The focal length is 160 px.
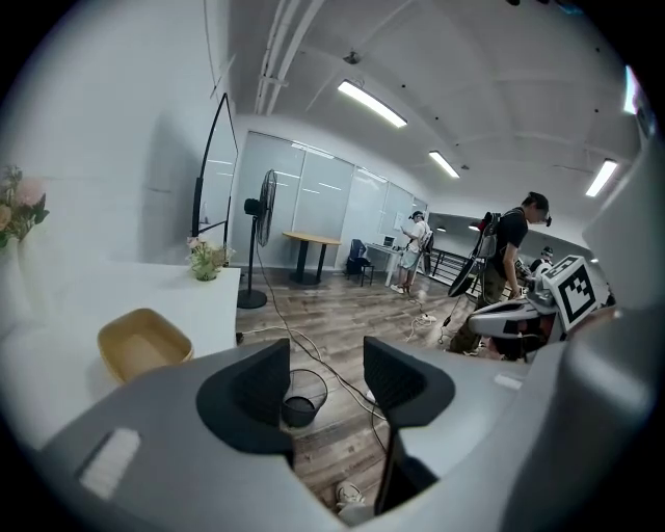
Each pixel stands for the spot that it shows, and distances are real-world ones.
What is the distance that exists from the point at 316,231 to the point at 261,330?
2284mm

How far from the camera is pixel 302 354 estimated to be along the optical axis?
112.1 centimetres

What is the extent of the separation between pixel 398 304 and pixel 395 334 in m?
0.863

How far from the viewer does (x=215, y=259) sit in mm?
444

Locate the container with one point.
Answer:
[143, 344]

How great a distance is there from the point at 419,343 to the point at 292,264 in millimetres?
2556

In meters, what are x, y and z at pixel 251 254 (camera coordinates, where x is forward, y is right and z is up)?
(1.562, -0.799, 0.086)

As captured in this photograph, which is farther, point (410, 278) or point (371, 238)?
point (371, 238)

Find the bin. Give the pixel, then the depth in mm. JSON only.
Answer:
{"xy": [302, 398], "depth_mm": 769}

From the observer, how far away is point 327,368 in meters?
1.033

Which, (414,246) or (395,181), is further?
(395,181)

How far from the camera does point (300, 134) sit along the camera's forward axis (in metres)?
2.412

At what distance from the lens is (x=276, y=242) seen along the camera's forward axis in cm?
286.8

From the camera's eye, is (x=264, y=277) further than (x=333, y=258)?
No

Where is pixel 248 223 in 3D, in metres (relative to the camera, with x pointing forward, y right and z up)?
(2.538, -1.378, 0.672)

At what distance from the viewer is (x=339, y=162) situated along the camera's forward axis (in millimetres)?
2902

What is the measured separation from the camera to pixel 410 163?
3.717 meters

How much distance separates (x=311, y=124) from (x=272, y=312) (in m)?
3.301

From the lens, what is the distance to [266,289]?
205.6 cm
